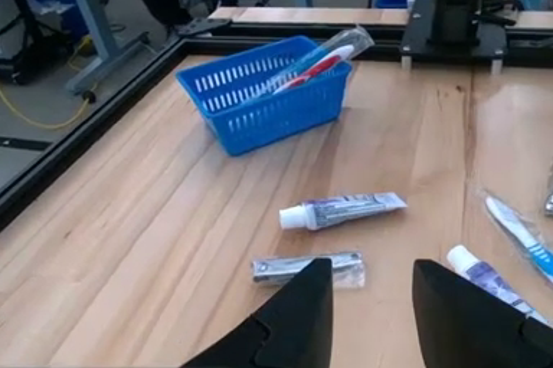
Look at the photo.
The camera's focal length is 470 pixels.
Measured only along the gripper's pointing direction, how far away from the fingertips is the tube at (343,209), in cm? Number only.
25.0
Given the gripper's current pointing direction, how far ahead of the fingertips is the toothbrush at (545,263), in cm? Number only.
19.8
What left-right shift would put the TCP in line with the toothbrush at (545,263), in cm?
right 13.9
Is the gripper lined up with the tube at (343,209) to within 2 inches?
No
